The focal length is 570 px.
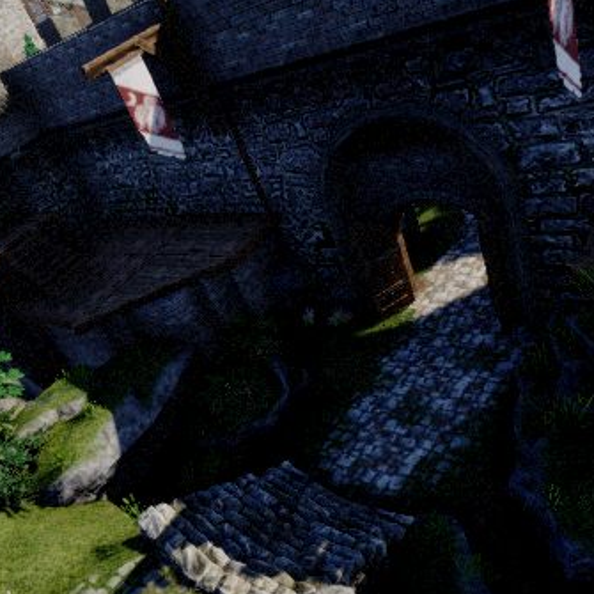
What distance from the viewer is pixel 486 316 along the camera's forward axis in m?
17.3

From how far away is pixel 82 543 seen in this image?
11250 mm

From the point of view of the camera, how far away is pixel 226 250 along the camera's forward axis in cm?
1705

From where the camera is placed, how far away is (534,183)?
44.5ft

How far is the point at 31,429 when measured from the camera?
43.5ft

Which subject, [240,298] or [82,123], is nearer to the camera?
[240,298]

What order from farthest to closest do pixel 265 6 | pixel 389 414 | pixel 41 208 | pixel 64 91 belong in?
1. pixel 41 208
2. pixel 64 91
3. pixel 389 414
4. pixel 265 6

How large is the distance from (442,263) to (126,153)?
38.9ft

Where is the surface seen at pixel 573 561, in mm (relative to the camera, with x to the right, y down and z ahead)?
(4420, 4333, 10141)

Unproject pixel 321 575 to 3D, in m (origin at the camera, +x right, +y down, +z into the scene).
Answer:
(0.35, 4.73, 9.83)

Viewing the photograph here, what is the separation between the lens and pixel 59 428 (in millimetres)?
13494

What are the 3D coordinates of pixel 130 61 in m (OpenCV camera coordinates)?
(-4.10, -5.76, 13.36)

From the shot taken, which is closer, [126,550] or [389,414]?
[126,550]

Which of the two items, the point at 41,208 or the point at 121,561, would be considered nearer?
the point at 121,561

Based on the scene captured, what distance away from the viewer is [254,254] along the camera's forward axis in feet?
59.3

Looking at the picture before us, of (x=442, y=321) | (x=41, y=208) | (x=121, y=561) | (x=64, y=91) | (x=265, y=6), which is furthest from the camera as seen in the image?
(x=41, y=208)

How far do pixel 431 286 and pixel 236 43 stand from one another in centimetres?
973

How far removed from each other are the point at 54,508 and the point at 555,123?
13.6 metres

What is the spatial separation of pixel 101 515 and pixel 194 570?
3707 millimetres

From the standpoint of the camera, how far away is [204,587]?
31.5 feet

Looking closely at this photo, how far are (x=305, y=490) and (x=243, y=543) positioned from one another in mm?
2473

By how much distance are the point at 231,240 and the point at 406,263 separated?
5.57 metres

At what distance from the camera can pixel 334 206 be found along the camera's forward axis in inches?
662
